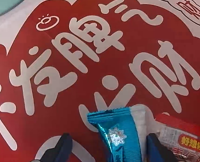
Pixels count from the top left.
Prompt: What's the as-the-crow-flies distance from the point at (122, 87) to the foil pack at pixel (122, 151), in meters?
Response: 0.060

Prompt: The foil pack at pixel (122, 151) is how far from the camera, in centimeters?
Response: 9.3

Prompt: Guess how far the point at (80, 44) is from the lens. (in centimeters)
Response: 15.4

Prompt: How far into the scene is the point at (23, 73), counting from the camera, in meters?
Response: 0.143

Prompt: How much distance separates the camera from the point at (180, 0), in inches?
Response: 7.7

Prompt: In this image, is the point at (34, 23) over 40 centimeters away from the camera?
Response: No

